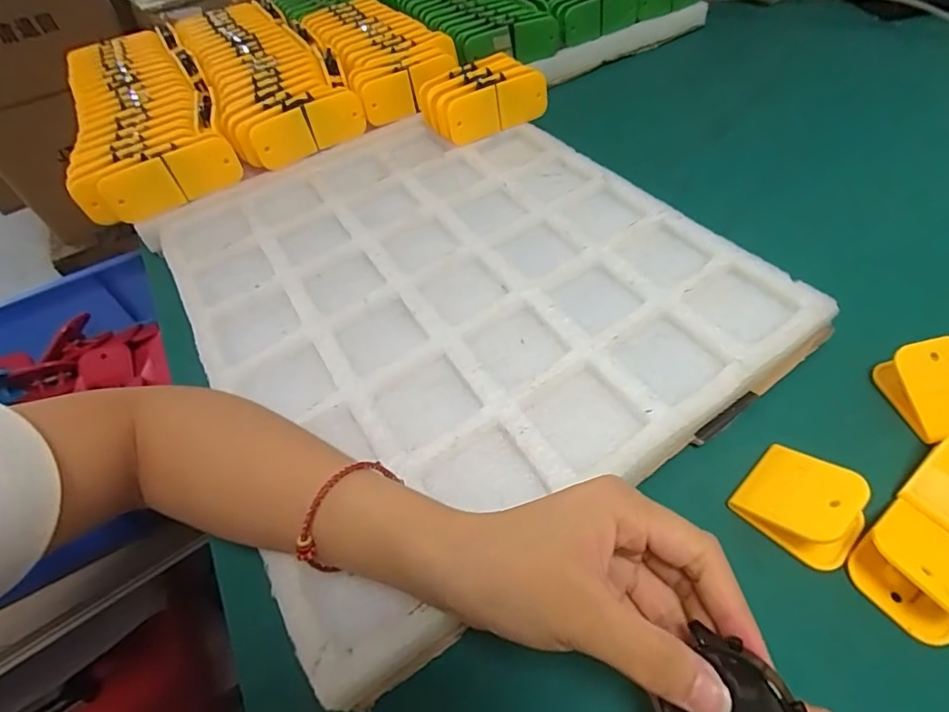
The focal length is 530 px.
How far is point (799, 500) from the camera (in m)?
0.26
